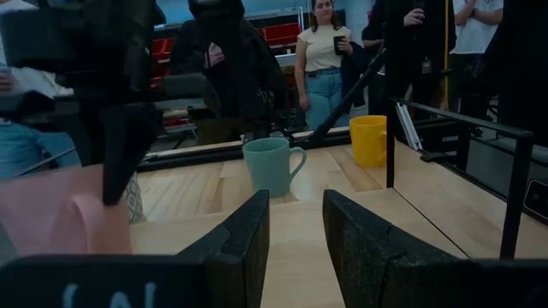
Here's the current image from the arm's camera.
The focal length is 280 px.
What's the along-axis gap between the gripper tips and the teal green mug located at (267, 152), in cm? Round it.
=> about 38 centimeters
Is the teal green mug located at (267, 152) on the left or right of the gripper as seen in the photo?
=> left
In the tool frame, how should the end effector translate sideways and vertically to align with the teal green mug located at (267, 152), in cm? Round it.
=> left: 3 centimeters; down: 11 centimeters
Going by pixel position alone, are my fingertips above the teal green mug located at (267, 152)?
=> no
